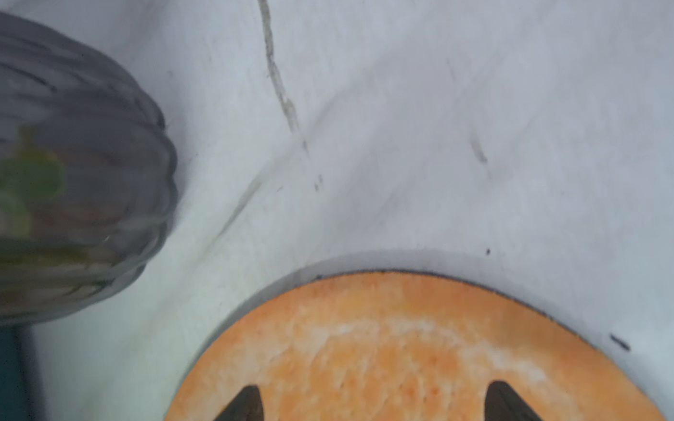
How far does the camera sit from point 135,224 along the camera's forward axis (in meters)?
0.13

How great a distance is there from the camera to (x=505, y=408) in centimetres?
7.7

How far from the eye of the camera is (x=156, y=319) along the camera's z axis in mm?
153

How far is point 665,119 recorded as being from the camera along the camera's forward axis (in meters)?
0.09

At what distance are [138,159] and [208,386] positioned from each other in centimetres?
8.9

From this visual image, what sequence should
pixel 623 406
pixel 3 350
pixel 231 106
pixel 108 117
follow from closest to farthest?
pixel 623 406 → pixel 108 117 → pixel 231 106 → pixel 3 350

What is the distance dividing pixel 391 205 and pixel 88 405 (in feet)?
0.55

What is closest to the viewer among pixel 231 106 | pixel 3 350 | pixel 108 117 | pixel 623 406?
pixel 623 406

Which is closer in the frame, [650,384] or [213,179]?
[650,384]

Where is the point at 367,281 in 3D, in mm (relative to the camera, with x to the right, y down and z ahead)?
(12, 24, 119)

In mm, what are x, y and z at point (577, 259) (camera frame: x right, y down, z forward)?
(82, 16, 102)

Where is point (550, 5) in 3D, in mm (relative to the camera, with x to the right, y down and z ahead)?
(72, -65, 103)

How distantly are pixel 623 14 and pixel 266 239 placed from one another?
14.5 centimetres

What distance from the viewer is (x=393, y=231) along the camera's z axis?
0.395ft

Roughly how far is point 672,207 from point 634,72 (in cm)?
4.3

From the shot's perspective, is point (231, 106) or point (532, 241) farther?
point (231, 106)

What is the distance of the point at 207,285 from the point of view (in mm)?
145

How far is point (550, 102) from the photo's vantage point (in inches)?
4.08

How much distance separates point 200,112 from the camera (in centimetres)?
14.4

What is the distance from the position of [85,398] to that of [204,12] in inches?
6.82

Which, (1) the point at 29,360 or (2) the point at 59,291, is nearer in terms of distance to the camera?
(2) the point at 59,291

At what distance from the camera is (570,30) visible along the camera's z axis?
0.10 m

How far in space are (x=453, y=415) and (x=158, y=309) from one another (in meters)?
0.13
